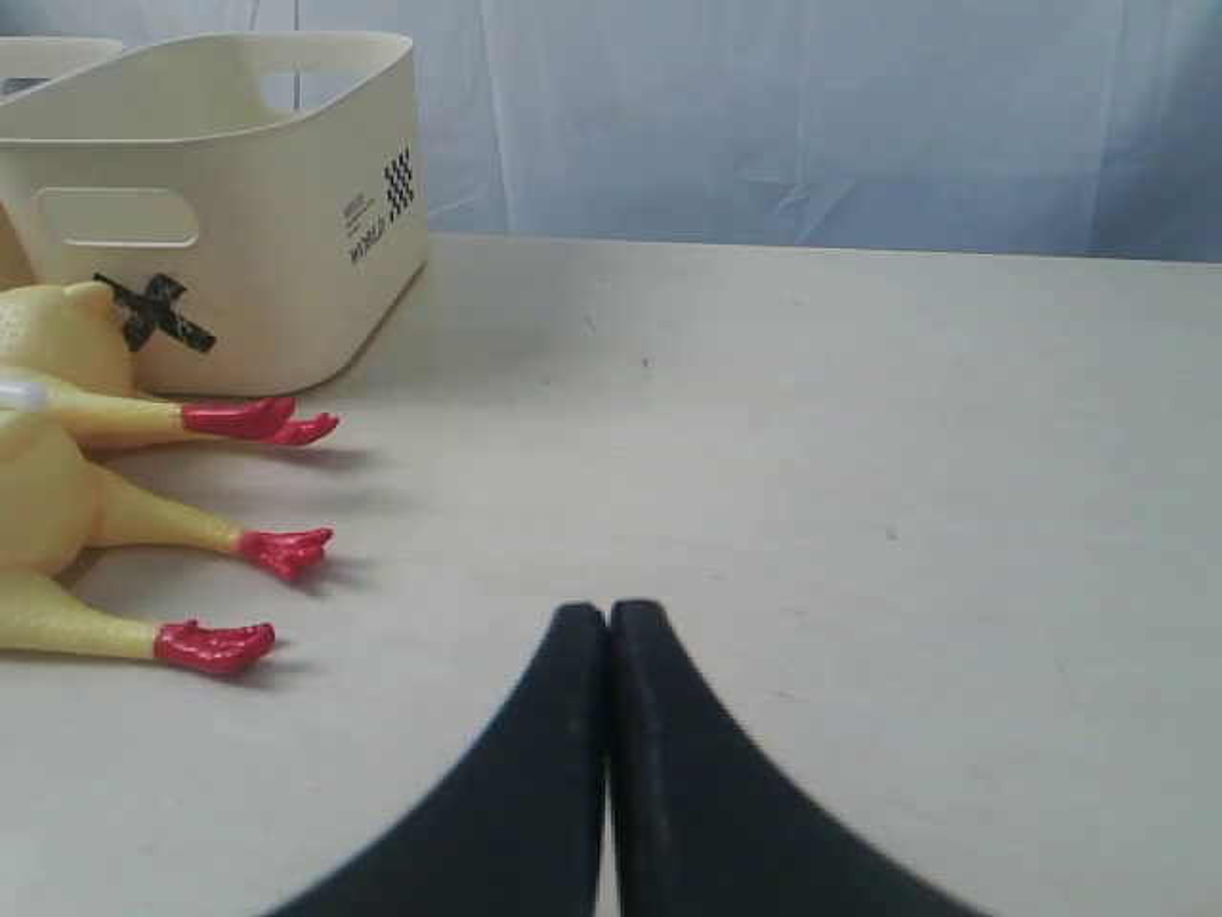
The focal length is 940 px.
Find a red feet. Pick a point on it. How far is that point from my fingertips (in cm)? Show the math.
Where the fingertips would meet: at (620, 682), depth: about 12.0 cm
Red feet: at (212, 648), depth: about 34.1 cm
Forward = object depth - fingertip depth = 34.1 - 12.0 = 22.1 cm
Right of the fingertips: about -14.3 cm
Down from the fingertips: about 4.9 cm
Total distance = sqrt(forward^2 + right^2 + down^2) = sqrt(22.1^2 + (-14.3)^2 + 4.9^2) = 26.8 cm
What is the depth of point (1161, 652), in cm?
34.1
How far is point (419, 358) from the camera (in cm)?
53.9
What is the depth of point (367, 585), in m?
0.38
